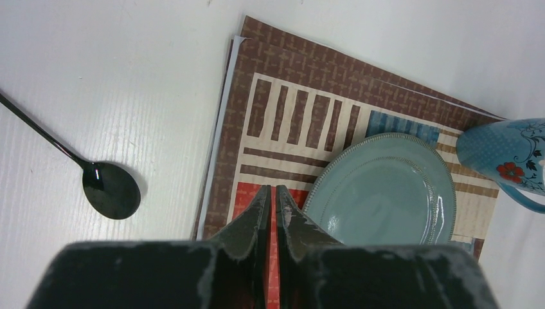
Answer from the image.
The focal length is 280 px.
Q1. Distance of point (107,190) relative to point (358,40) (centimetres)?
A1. 28.4 cm.

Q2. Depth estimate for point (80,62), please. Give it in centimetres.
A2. 22.1 cm.

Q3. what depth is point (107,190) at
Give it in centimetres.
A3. 22.9 cm.

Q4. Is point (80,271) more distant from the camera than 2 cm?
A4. Yes.

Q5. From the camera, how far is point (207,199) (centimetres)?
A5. 26.9 cm.

